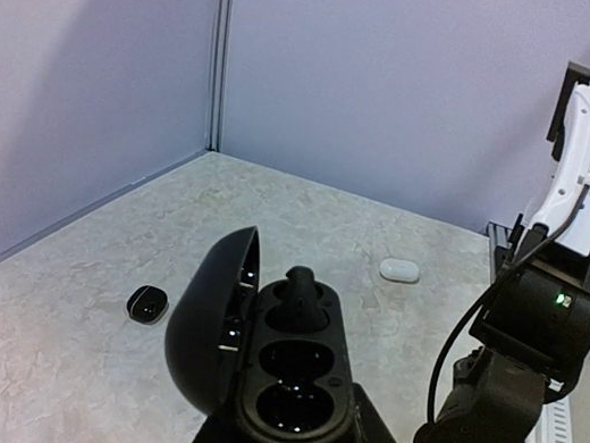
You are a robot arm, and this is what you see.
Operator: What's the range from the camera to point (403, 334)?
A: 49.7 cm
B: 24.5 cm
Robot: A
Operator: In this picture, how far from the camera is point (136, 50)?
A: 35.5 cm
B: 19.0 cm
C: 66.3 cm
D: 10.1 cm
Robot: C
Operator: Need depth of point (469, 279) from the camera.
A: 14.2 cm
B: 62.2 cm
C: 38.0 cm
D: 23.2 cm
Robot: B
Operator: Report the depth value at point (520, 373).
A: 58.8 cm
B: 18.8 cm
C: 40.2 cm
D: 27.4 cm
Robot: B
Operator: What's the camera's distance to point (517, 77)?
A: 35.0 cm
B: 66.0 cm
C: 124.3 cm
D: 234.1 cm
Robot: B
